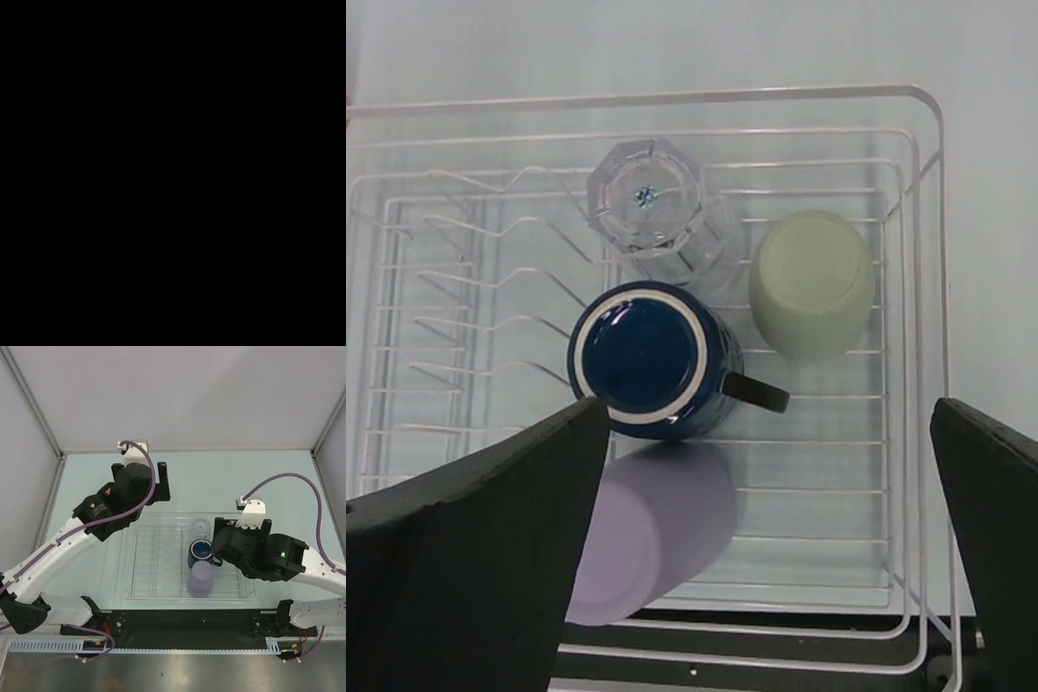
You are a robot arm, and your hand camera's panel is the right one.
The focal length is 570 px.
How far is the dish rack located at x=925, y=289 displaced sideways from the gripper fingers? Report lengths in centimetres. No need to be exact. right: 11 centimetres
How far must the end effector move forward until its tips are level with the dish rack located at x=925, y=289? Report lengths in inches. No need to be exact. about 8 inches
